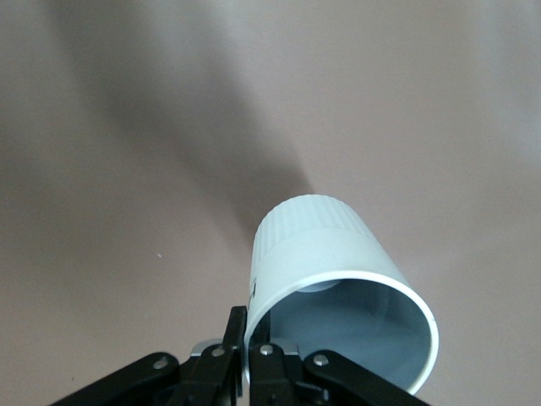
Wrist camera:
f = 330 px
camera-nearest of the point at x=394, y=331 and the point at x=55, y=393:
point at x=394, y=331
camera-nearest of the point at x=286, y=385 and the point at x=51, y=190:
point at x=286, y=385
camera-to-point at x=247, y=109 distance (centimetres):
31
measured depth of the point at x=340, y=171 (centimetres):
32
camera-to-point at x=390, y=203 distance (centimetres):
32
